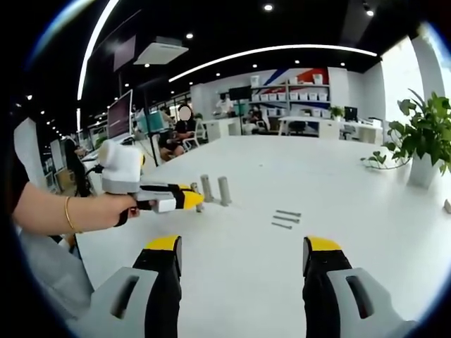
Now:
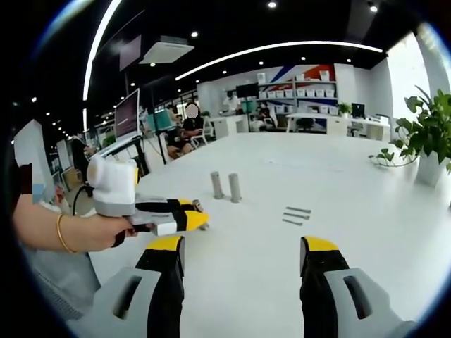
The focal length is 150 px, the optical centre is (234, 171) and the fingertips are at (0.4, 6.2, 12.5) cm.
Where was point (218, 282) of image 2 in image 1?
[211, 284]
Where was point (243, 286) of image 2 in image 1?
[235, 289]
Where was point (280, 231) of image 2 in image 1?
[270, 234]
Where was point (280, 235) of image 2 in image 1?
[271, 239]
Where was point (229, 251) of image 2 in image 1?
[220, 254]
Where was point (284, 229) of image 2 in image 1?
[274, 232]
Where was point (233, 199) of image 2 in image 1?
[223, 202]
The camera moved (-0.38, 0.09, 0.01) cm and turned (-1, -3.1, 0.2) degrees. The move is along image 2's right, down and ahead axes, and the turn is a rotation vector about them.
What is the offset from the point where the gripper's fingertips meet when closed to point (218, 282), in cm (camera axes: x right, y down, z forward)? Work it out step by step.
In image 1: (211, 284)
Lens distortion: too large to triangulate
Estimated depth ≈ 16.0 cm
Right of the camera ≈ -2.3 cm
Down from the camera ≈ 15.0 cm
From the fingertips = (right, down, depth) − fingertips = (-2.3, 15.0, 16.0) − (0.4, 6.2, 12.5) = (-2.7, 8.8, 3.5) cm
Between the fingers? no
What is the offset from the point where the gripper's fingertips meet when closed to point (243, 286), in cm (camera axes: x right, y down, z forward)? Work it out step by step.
In image 1: (235, 289)
Lens distortion: too large to triangulate
Estimated depth ≈ 15.1 cm
Right of the camera ≈ 1.1 cm
Down from the camera ≈ 14.9 cm
From the fingertips = (right, down, depth) − fingertips = (1.1, 14.9, 15.1) − (0.4, 6.2, 12.5) = (0.7, 8.7, 2.6) cm
Between the fingers? no
